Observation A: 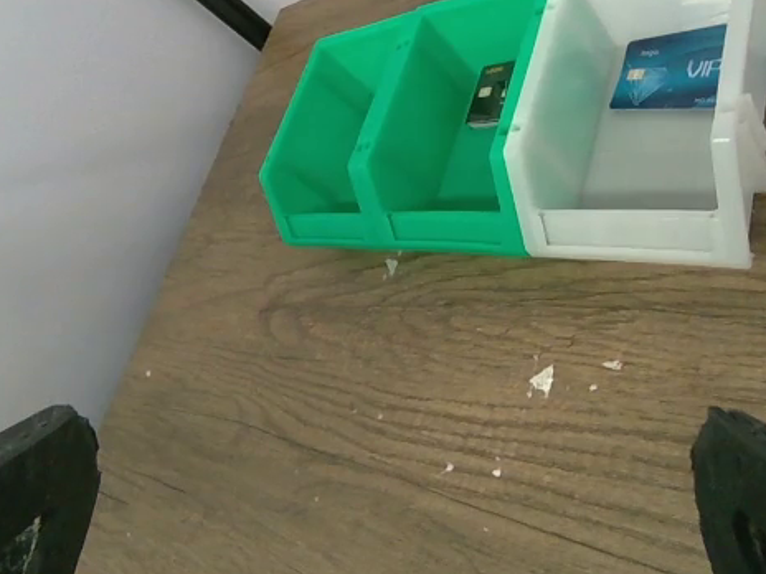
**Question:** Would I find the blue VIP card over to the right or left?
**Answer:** right

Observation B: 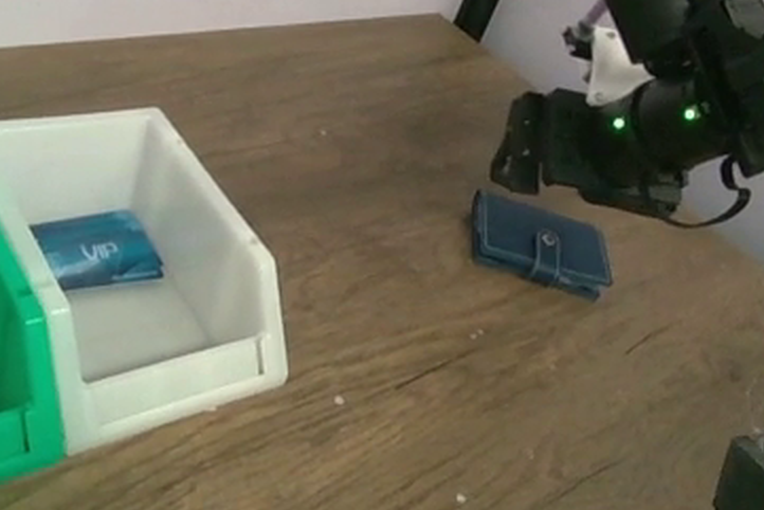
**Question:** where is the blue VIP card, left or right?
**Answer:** left

